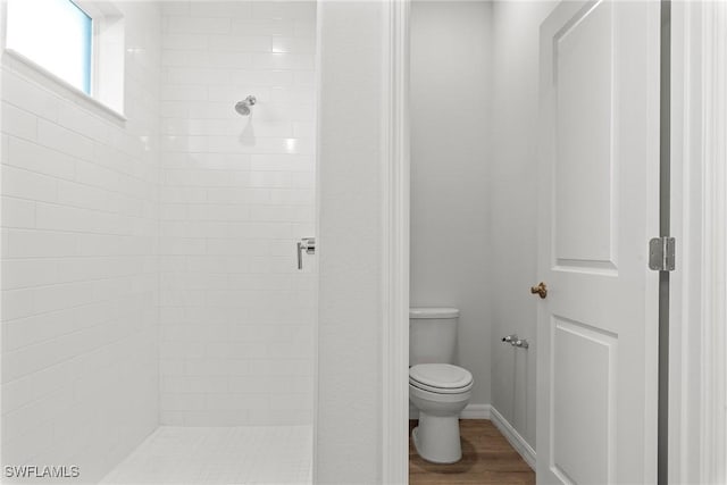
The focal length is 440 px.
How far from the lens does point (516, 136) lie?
7.79ft

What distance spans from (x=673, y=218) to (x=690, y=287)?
180 millimetres

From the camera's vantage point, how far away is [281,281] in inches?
98.9

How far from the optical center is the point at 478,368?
2.72 metres

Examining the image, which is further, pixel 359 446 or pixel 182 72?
pixel 182 72

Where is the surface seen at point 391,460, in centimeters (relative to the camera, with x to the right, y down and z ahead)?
(7, 55, 112)

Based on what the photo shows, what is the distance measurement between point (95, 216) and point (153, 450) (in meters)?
1.21

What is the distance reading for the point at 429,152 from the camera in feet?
8.98

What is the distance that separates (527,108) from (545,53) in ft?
1.83

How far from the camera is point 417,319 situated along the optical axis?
2525 millimetres

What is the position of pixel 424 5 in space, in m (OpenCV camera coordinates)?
(0.38, -1.49, 2.75)

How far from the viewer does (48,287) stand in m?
1.58

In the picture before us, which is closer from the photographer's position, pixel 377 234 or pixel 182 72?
pixel 377 234

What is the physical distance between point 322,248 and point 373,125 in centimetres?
34

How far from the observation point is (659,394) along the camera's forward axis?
121 cm

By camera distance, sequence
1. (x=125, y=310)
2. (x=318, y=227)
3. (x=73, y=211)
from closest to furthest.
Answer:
(x=318, y=227), (x=73, y=211), (x=125, y=310)

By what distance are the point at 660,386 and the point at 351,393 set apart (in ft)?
2.79

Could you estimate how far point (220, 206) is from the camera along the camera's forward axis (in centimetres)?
249

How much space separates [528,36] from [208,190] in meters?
1.89

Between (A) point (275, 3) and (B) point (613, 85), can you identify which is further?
(A) point (275, 3)

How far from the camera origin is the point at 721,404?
1051mm

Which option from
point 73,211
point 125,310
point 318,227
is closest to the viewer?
point 318,227

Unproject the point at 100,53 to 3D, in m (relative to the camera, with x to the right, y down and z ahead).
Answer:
(-1.25, -0.90, 2.09)
